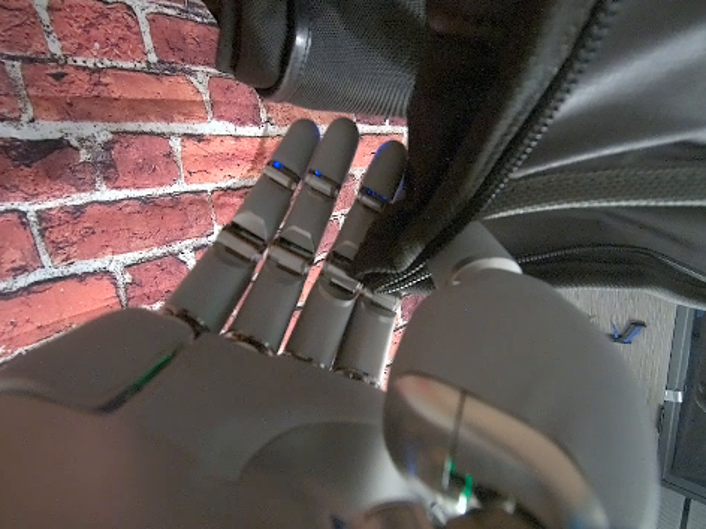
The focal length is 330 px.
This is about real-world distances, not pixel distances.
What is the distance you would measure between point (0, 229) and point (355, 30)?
0.39m

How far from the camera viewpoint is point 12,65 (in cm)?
33.1

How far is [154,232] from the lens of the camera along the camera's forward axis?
1.404ft

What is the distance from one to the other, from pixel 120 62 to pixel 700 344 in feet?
7.37

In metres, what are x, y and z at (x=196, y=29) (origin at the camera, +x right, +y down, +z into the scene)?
(-0.207, -0.286, 0.446)

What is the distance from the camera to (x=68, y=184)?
356mm

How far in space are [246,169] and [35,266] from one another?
0.911 feet

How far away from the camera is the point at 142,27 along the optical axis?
40.4 centimetres

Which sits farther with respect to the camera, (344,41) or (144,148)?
(144,148)

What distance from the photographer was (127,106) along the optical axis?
394mm

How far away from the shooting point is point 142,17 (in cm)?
40.3

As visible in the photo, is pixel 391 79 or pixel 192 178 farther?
pixel 192 178

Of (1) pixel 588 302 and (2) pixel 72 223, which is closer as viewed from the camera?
(2) pixel 72 223

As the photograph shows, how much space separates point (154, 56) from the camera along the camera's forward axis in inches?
16.27

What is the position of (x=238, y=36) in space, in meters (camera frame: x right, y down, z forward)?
(-0.057, -0.104, 0.168)

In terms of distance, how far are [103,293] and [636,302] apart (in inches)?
84.27

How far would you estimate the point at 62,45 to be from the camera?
0.36 meters

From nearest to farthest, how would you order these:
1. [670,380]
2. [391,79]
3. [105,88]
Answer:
[391,79] < [105,88] < [670,380]

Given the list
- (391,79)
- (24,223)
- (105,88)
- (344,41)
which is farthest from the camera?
(105,88)

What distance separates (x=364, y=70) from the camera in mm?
189

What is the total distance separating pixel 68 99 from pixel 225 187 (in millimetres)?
188

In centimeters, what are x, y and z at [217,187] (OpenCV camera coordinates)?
(-19.8, -10.3, 48.5)

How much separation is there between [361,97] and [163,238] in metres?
0.35
